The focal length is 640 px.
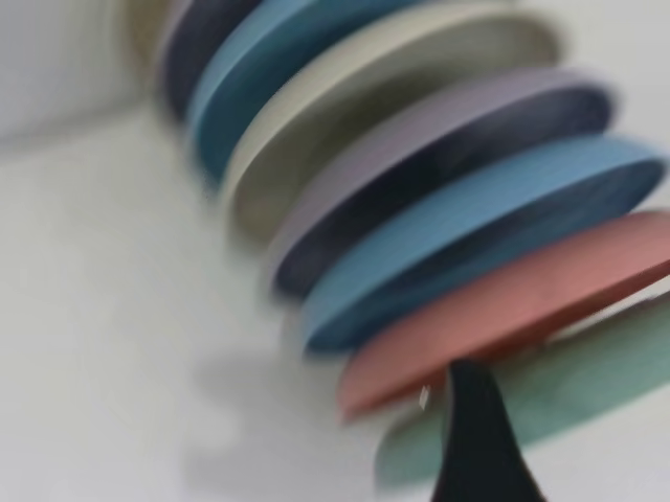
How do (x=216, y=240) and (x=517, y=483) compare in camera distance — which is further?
(x=216, y=240)

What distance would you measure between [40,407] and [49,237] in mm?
108

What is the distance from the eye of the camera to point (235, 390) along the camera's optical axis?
40.2cm

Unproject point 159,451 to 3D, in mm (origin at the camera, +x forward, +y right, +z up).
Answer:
(392, -111, -117)

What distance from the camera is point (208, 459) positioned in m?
0.391

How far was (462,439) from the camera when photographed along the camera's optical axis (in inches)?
3.80

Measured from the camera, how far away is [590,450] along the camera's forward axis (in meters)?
0.398

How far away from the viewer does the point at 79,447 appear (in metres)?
0.391

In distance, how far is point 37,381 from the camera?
0.400 meters

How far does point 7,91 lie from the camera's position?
17.32 inches

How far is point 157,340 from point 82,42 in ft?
0.669

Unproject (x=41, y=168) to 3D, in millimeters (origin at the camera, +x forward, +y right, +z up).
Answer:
(435, -202, 60)

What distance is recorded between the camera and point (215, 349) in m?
0.407

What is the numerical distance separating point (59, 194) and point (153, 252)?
0.076 meters

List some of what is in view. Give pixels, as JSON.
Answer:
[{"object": "green plate", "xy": [565, 392]}, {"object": "salmon-pink plate", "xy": [503, 314]}]

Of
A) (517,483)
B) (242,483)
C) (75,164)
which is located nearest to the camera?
(517,483)

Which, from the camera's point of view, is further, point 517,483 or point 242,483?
point 242,483

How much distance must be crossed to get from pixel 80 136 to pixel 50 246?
0.079 m
